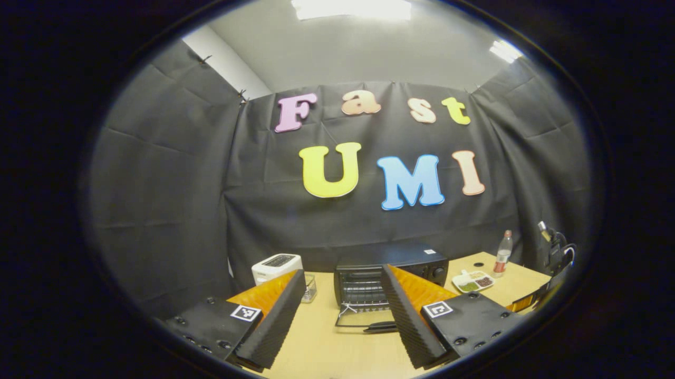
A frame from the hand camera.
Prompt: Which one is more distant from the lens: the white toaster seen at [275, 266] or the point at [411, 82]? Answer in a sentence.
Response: Between the white toaster seen at [275, 266] and the point at [411, 82], the more distant from the lens is the point at [411, 82].

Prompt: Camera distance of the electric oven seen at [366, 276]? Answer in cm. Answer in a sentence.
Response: The electric oven seen at [366, 276] sits 62.4 centimetres from the camera.

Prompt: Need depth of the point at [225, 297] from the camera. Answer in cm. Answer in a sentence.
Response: In this image, the depth of the point at [225, 297] is roughly 62.8 centimetres.

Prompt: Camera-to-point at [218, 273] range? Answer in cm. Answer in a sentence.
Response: Along the camera's viewing axis, the point at [218, 273] is 66.1 centimetres out.

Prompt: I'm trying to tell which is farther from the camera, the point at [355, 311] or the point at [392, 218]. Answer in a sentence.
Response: Of the point at [355, 311] and the point at [392, 218], the one sitting further away is the point at [392, 218].

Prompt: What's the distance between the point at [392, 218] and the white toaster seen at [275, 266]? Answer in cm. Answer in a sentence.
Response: The point at [392, 218] and the white toaster seen at [275, 266] are 61.9 centimetres apart.

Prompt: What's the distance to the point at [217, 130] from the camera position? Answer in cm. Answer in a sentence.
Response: The photo places the point at [217, 130] at a depth of 86.7 centimetres.

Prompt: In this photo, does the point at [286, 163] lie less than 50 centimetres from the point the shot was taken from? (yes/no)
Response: No.

